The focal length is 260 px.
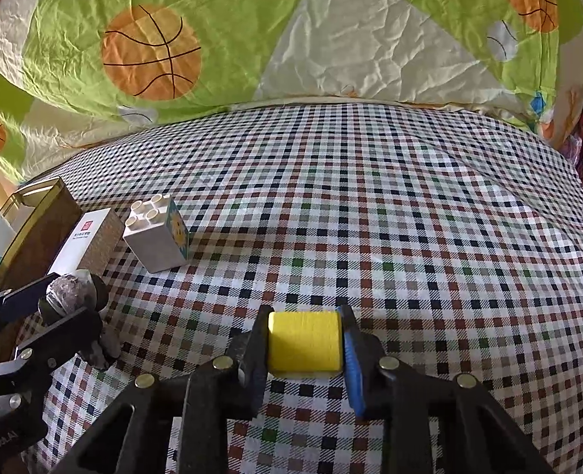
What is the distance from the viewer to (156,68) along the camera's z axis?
0.262 metres

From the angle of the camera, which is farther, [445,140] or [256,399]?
[445,140]

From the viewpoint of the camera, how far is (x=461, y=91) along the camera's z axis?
26.6cm

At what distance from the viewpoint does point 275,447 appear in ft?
0.287

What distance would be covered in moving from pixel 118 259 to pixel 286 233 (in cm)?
13.6

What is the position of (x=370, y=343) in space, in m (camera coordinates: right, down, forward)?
(0.028, 0.039, 0.087)

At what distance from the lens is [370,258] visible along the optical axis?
0.501 ft

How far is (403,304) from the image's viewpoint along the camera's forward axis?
0.130 metres

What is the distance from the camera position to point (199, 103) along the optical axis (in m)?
0.318

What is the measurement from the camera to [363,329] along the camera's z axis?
123 mm

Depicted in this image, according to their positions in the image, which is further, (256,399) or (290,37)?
(290,37)

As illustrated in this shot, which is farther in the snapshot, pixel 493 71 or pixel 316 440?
pixel 493 71

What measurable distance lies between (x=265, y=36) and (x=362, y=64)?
4.91 inches

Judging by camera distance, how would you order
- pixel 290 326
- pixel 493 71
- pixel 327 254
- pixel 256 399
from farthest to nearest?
pixel 493 71
pixel 327 254
pixel 290 326
pixel 256 399

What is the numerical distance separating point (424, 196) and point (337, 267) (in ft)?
0.323

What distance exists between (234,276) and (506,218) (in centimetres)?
21.3

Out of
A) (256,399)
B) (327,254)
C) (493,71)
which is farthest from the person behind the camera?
(493,71)

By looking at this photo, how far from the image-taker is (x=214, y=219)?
0.191 metres

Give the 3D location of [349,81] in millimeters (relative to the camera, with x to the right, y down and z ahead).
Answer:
(72, -201, 289)

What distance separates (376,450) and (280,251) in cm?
12.5

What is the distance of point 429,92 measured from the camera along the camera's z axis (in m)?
0.280

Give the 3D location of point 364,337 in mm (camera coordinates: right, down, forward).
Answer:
(27, 38, 90)

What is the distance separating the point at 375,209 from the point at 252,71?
24.0 centimetres
